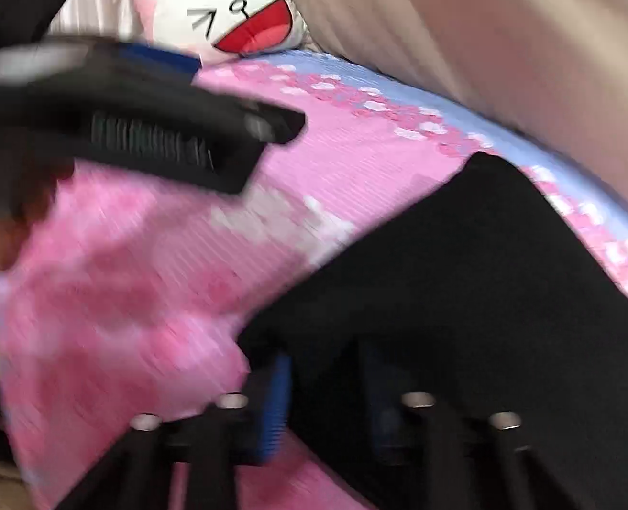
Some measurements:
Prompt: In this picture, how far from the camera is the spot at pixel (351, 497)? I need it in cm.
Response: about 9.8 centimeters

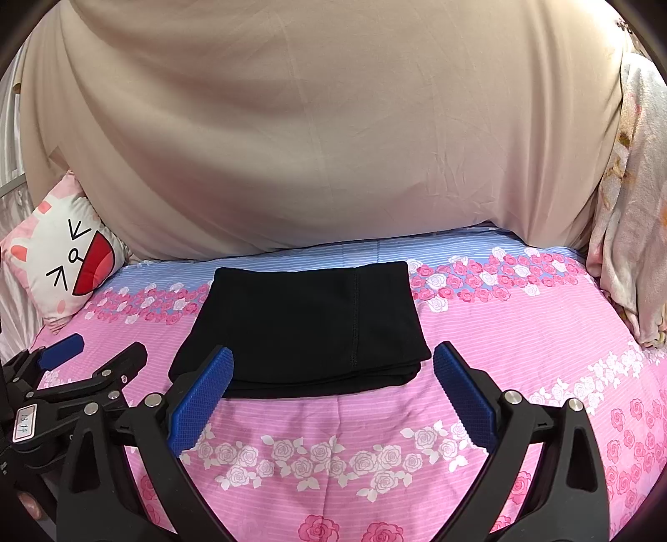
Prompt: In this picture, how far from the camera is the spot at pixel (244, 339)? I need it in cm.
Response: about 29.2 centimeters

